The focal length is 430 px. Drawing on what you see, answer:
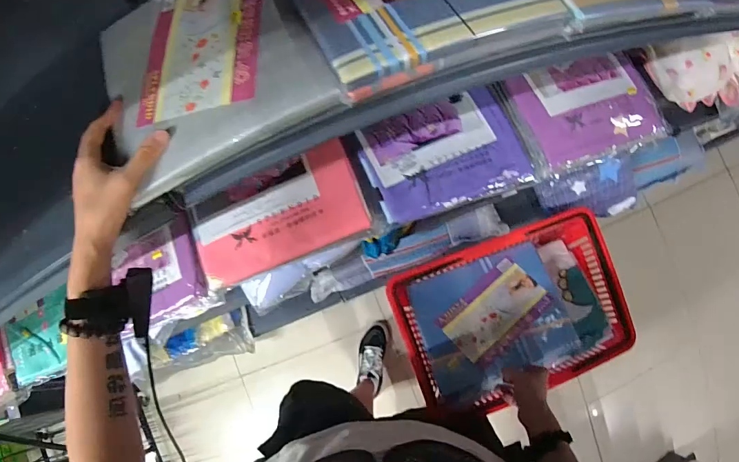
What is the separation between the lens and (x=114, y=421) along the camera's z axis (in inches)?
12.92

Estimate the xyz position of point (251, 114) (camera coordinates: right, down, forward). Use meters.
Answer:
(-0.109, -0.111, 0.377)

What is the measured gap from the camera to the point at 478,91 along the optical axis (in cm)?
69.1

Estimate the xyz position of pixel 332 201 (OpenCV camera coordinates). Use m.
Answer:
(-0.057, -0.046, 0.655)

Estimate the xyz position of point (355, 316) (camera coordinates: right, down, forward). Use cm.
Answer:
(-5.1, 31.1, 151.7)

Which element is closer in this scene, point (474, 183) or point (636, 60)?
point (474, 183)

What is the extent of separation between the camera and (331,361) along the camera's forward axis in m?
1.466

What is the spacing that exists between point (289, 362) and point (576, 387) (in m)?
1.094

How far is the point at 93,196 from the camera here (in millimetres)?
337

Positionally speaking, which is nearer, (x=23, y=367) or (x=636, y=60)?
(x=23, y=367)

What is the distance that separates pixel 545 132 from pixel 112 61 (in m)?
0.645

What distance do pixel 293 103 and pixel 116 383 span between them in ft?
1.036

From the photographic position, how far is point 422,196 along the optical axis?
0.661 m

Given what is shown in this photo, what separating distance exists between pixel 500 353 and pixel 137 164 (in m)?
0.676

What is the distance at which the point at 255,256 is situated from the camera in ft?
2.096

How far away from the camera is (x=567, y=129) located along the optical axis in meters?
0.646

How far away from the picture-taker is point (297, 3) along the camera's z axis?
384 millimetres

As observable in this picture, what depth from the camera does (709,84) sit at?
2.112ft

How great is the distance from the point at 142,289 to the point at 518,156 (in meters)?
0.591

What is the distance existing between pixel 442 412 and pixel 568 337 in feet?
0.966

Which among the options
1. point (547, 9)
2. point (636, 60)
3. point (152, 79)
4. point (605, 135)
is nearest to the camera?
point (547, 9)

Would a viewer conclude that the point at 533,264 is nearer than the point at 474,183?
No

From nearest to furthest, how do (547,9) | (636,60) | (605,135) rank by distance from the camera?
(547,9) → (605,135) → (636,60)
